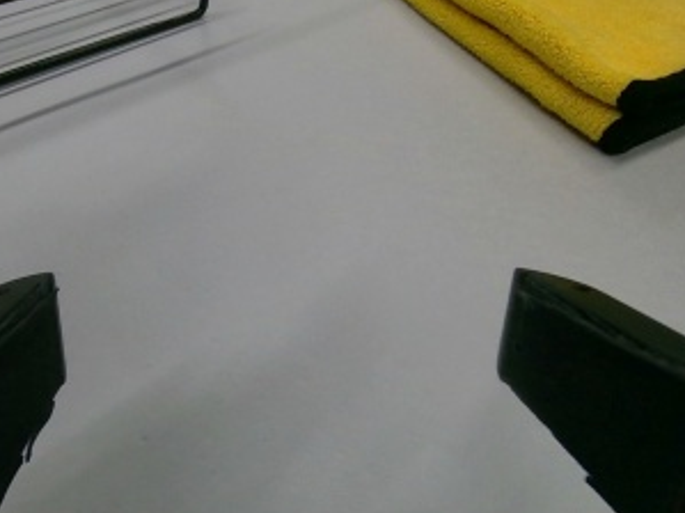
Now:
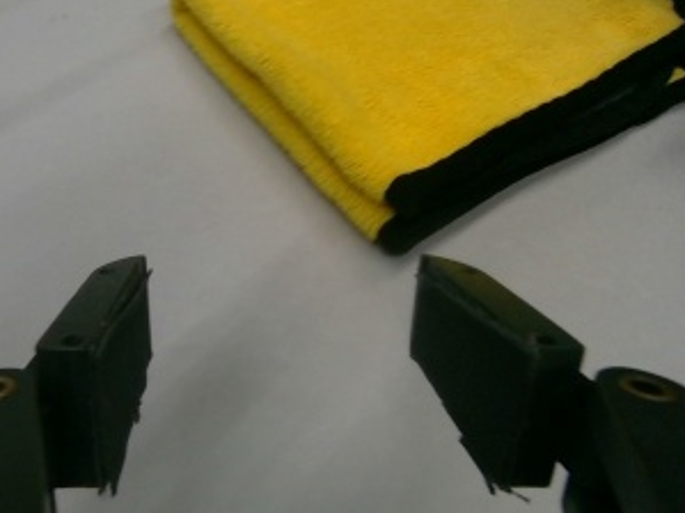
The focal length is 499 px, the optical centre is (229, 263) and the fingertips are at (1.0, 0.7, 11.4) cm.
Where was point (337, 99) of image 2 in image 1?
[573, 28]
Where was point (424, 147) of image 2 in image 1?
[660, 60]
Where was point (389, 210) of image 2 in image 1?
[616, 112]
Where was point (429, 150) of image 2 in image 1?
[664, 62]
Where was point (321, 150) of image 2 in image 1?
[551, 70]
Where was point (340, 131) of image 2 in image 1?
[575, 50]
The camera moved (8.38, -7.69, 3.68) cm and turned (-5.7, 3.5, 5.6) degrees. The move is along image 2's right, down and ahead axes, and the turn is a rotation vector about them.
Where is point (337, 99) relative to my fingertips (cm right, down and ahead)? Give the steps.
Same point in image 1: (573, 28)
Lens distortion: small
Without the rotation = (573, 28) rotated by (5.7, -3.5, -5.6) degrees = (521, -57)
Disparity in x = 521 − 337 = 184 px
Pixels from centre = 521 − 229 = 292 px
Depth = (focal length × move right − pixels from centre × move ahead) ÷ disparity = (499 × 8.38 − 292 × 3.68) ÷ 184 = (4181.62 − 1074.56) ÷ 184 = 3107.06 ÷ 184 = 16.9 cm
Right of the camera = (x − centre x) × depth ÷ focal length = (337 − 229) × 16.9 ÷ 499 = 3.7 cm
Down from the camera = (y − centre y) × depth ÷ focal length = (99 − 263) × 16.9 ÷ 499 = -5.6 cm
Offset = (right, down, depth) − fingertips = (3.7, -5.6, 16.9) − (1.0, 0.7, 11.4) = (2.7, -6.3, 5.5) cm
If I closed now, would that point be between the fingertips? no
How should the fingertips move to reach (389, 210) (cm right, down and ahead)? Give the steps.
Same point in image 1: (616, 112)
Lens distortion: small
Without the rotation = (616, 112) rotated by (5.7, -3.5, -5.6) degrees = (564, 28)
Disparity in y = 28 − 210 = -182 px
Pixels from centre = 28 − 263 = -235 px
Depth = (focal length × move down − pixels from centre × move ahead) ÷ disparity = (499 × (-7.69) − (-235) × 3.68) ÷ (-182) = (-3837.31 − (-864.8)) ÷ (-182) = -2972.51 ÷ (-182) = 16.3 cm
Right of the camera = (x − centre x) × depth ÷ focal length = (389 − 229) × 16.3 ÷ 499 = 5.2 cm
Down from the camera = (y − centre y) × depth ÷ focal length = (210 − 263) × 16.3 ÷ 499 = -1.7 cm
Offset = (right, down, depth) − fingertips = (5.2, -1.7, 16.3) − (1.0, 0.7, 11.4) = (4.2, -2.4, 4.9) cm
If I closed now, would that point be between the fingertips? no
